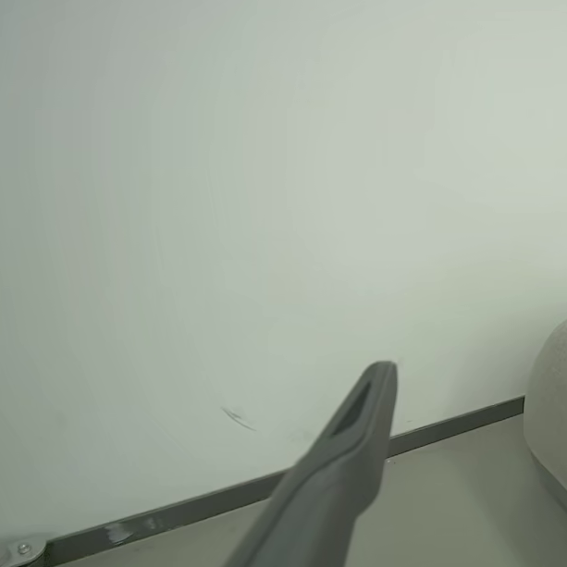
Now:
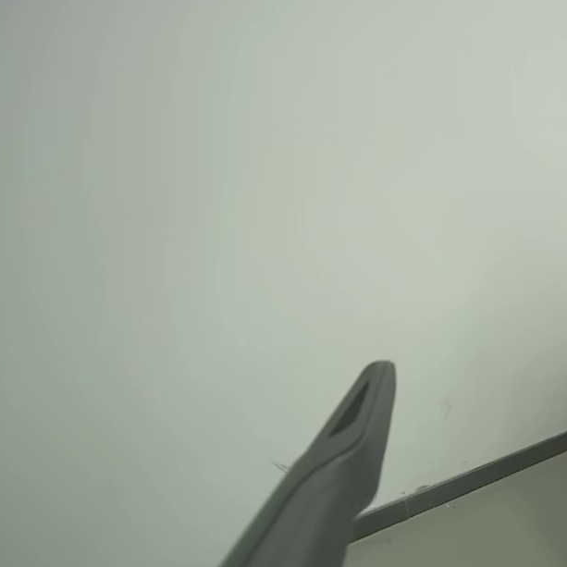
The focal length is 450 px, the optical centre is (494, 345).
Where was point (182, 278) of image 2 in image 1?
[141, 220]
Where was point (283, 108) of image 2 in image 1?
[253, 64]
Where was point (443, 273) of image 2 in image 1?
[399, 240]
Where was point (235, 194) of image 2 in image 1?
[199, 143]
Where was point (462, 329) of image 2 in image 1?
[413, 296]
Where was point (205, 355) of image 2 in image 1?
[160, 297]
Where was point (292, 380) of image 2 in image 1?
[245, 329]
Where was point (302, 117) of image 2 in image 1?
[272, 74]
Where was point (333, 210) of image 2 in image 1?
[296, 168]
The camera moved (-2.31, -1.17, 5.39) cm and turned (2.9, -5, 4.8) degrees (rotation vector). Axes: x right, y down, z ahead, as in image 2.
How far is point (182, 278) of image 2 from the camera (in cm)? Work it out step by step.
In image 1: (141, 220)
Lens distortion: too large to triangulate
Depth ≈ 55.7 cm
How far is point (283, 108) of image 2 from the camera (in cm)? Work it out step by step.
In image 1: (253, 64)
Lens distortion: too large to triangulate
Depth ≈ 54.4 cm
